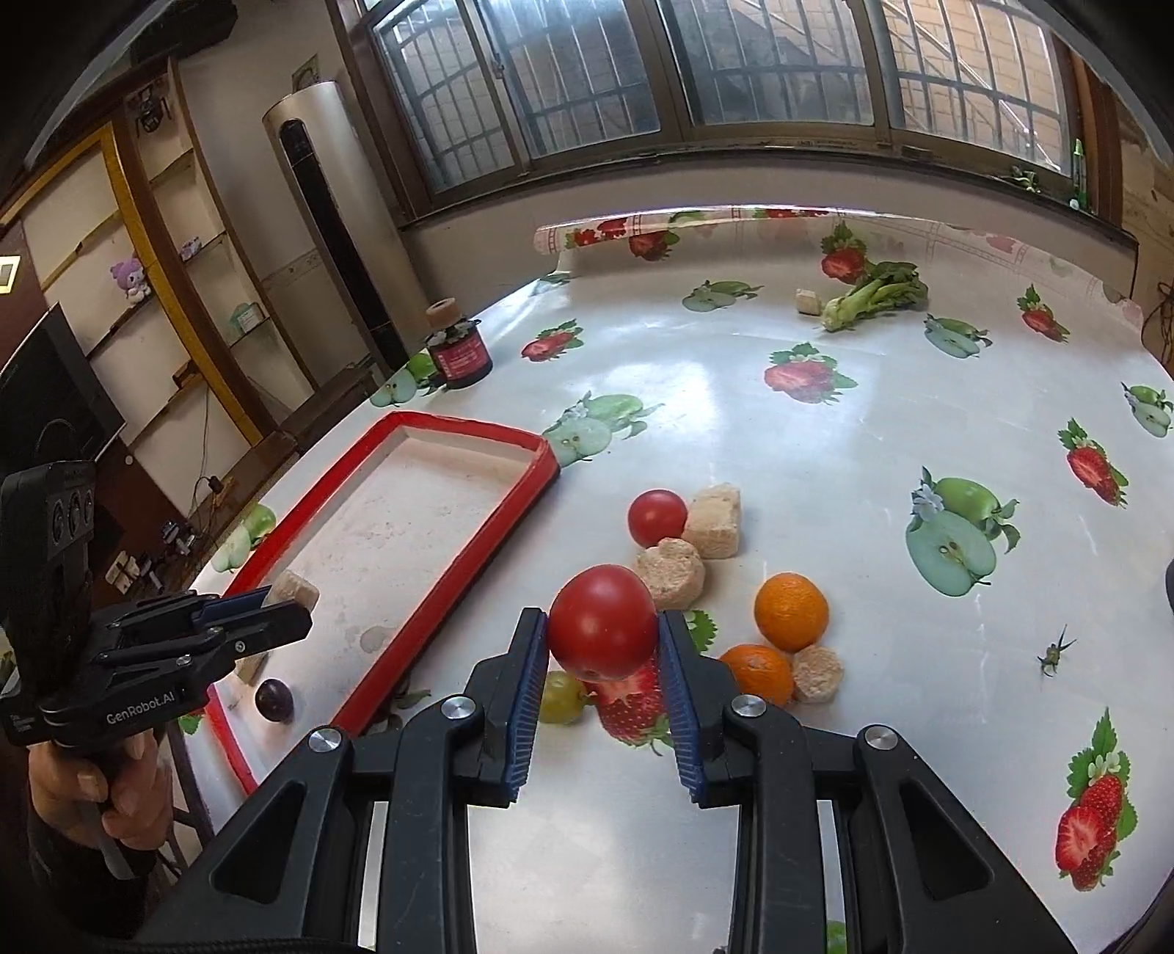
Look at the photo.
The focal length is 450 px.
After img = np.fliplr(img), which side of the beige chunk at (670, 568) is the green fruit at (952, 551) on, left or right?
Left
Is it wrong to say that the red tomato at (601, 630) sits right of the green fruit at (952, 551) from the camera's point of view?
Yes
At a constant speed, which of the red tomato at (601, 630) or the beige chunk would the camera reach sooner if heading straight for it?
The red tomato
